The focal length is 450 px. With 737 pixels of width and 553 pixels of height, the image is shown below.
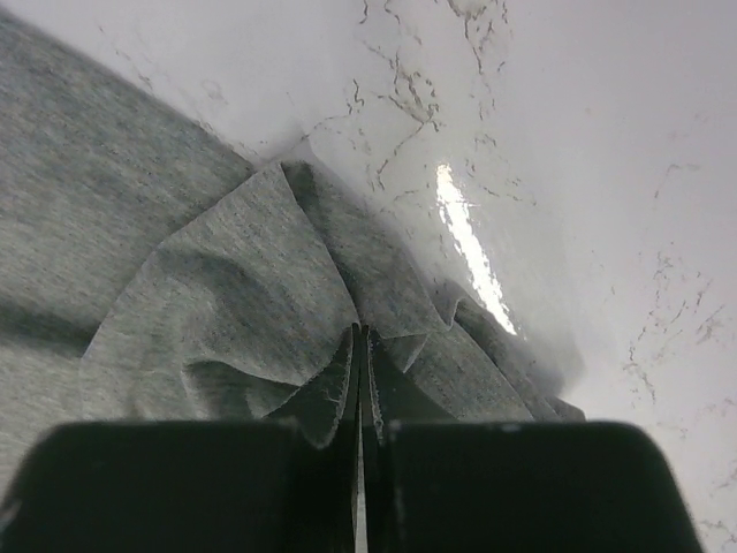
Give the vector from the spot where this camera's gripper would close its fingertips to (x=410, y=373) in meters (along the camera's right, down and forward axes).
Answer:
(0.017, 0.013, 0.007)

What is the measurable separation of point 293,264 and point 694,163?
131mm

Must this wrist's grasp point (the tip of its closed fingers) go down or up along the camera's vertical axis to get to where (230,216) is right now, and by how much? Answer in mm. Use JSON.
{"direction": "up", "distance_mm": 40}

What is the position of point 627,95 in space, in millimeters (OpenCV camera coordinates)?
(78, -54, 133)

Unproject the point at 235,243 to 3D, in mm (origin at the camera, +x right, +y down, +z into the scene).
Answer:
(-42, -11, 146)

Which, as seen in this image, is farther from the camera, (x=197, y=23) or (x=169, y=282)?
(x=169, y=282)

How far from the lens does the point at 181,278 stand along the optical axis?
0.489ft

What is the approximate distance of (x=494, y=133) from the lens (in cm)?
13.8

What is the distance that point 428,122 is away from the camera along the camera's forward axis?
138 mm

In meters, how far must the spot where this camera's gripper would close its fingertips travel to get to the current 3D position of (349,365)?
0.039

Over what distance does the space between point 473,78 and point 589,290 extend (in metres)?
0.083

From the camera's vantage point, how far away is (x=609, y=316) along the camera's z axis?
162 millimetres

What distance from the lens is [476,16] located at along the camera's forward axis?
126 mm

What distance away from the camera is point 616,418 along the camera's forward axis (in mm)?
179

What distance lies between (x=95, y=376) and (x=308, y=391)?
110mm

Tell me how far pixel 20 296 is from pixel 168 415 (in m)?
0.071

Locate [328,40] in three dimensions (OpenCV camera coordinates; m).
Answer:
(-0.011, -0.068, 0.130)

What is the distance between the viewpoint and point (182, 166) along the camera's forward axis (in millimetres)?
145

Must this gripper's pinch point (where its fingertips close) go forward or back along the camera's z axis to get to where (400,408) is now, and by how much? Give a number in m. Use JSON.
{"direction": "back", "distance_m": 0.065}

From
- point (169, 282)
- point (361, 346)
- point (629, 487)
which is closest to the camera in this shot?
point (629, 487)

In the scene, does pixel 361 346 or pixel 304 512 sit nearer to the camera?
pixel 304 512

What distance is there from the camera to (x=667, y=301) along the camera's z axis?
0.159 metres

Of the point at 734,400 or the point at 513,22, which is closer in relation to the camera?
the point at 513,22

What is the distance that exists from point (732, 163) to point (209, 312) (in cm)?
17.4

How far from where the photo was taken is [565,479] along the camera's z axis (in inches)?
1.24

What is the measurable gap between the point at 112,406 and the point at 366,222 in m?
0.115

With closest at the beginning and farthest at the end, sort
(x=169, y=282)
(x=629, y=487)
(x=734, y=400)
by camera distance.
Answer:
(x=629, y=487), (x=169, y=282), (x=734, y=400)
